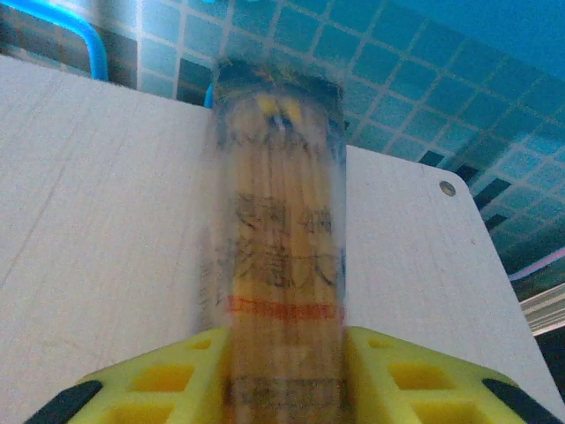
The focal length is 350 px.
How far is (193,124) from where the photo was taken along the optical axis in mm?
190

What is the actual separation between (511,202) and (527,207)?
19 millimetres

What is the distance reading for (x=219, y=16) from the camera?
28.9cm

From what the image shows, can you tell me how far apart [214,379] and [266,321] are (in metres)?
0.02

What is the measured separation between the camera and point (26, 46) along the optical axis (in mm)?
333

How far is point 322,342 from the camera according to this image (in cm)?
8.6

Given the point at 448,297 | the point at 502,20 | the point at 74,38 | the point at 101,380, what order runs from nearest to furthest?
the point at 101,380 < the point at 448,297 < the point at 502,20 < the point at 74,38

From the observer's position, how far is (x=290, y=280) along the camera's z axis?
3.58 inches

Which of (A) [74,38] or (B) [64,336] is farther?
(A) [74,38]

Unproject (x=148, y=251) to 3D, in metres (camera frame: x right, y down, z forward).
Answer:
(-0.054, 0.014, 0.139)

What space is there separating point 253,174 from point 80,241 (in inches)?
3.12

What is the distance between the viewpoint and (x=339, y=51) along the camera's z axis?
0.978 ft

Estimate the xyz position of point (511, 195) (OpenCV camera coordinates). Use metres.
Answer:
(0.257, -0.022, 0.387)

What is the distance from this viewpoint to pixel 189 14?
29.1cm

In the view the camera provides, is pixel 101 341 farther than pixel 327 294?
Yes

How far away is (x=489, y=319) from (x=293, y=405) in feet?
0.47

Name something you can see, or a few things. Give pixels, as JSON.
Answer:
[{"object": "clear pack", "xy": [278, 222]}]

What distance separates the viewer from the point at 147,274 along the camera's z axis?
134 millimetres
